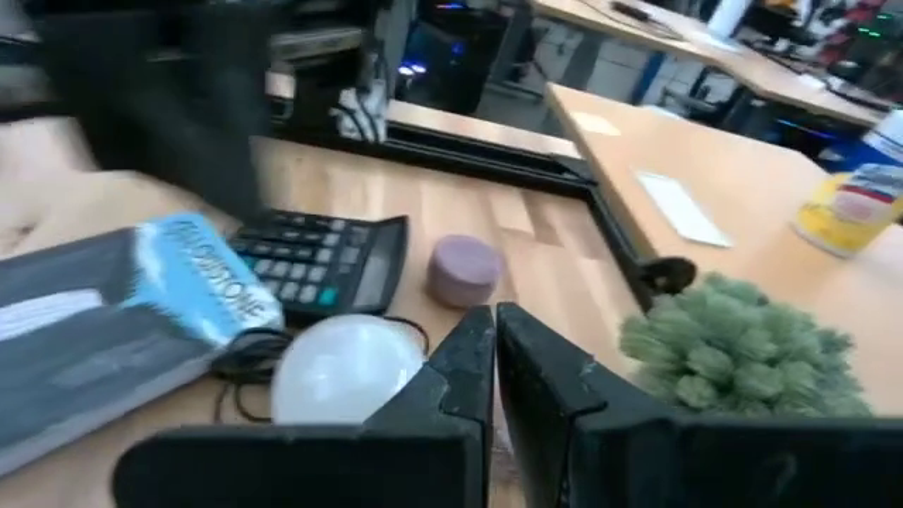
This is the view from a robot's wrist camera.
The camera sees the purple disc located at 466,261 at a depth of 39.0 centimeters.
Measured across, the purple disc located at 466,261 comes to 5.9 centimeters.
